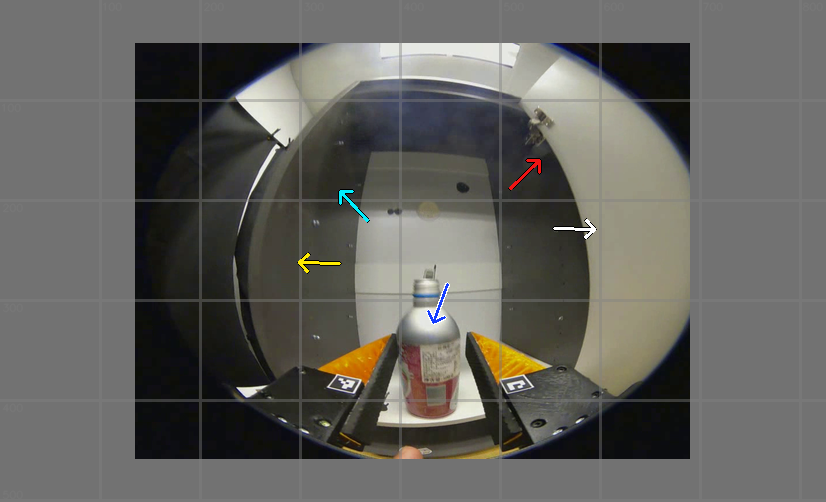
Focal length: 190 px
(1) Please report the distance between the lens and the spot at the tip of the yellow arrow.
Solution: 0.177 metres
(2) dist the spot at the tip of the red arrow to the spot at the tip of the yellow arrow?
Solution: 0.402 metres
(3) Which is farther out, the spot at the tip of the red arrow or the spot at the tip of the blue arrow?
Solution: the spot at the tip of the red arrow
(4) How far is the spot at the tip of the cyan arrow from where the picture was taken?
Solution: 0.294 metres
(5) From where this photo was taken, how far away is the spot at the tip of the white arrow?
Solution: 0.137 metres
